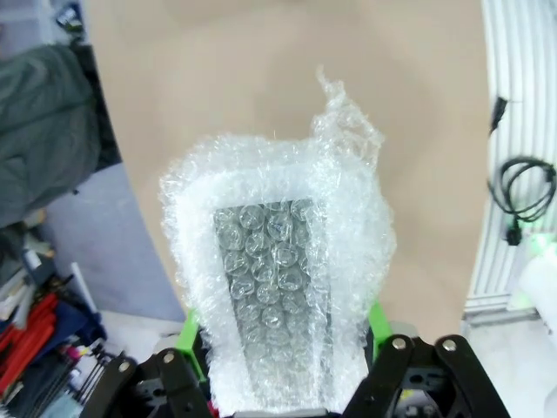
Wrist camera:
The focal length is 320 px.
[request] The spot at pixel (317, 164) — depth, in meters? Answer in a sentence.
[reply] The spot at pixel (317, 164) sits 0.100 m from the camera.
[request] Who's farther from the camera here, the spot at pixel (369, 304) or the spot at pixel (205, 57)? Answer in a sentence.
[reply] Comparing the spot at pixel (205, 57) and the spot at pixel (369, 304), the more distant object is the spot at pixel (205, 57).
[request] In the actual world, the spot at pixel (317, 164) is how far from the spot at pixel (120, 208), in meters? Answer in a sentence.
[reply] The vector from the spot at pixel (317, 164) to the spot at pixel (120, 208) has a length of 1.994 m.
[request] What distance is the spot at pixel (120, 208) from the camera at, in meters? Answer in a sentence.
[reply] The estimated depth of the spot at pixel (120, 208) from the camera is 1.814 m.
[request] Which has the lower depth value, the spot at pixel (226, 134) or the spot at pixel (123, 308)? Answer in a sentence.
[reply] The spot at pixel (226, 134) and the spot at pixel (123, 308) differ in depth, and the closer of them is the spot at pixel (226, 134).
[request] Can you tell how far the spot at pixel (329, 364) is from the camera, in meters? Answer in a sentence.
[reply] From where the picture was taken, the spot at pixel (329, 364) is about 0.126 m away.
